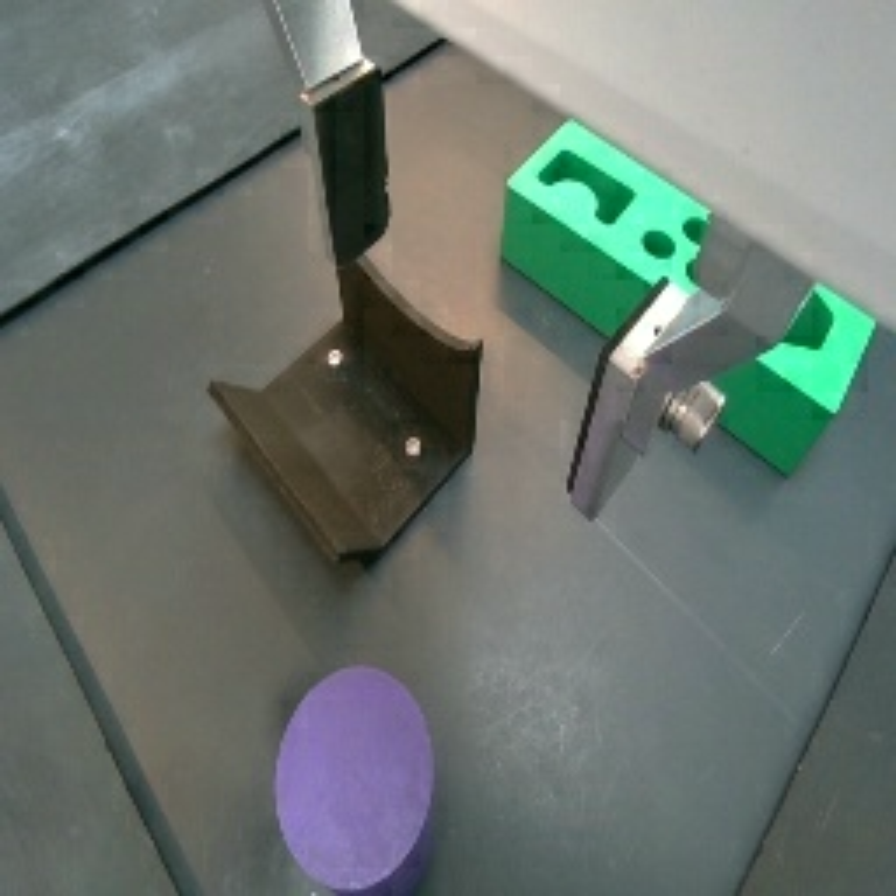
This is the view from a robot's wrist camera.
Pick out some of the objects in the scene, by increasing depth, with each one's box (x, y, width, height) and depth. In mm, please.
- purple cylinder: [276, 668, 158, 228], 174 mm
- black plastic bracket: [210, 259, 273, 301], 346 mm
- green block with holes: [504, 122, 371, 354], 367 mm

